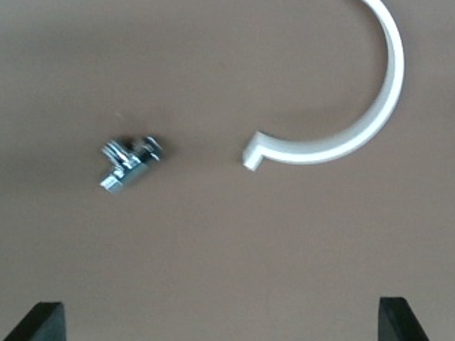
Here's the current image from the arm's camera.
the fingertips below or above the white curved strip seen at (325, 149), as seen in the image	Below.
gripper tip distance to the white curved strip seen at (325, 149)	29.9 centimeters.
